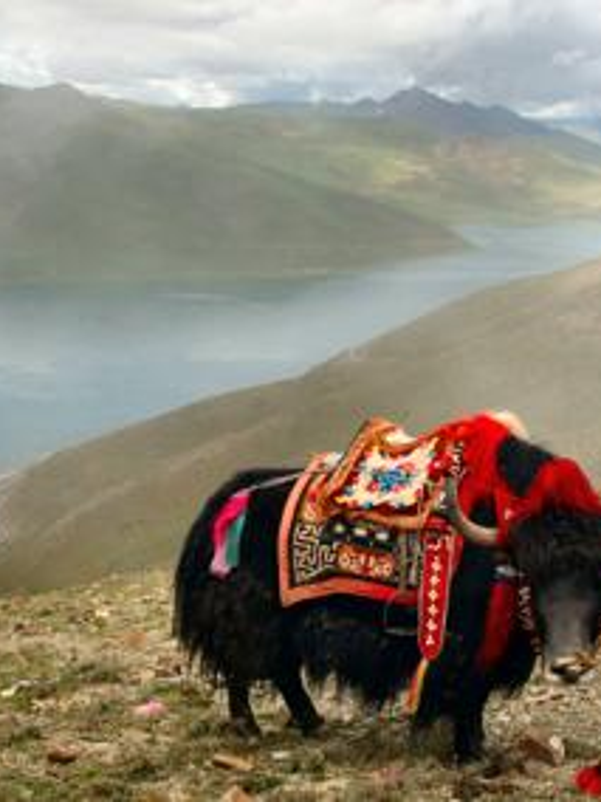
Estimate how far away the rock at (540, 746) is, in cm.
555.9
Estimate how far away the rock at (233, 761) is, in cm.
579.7
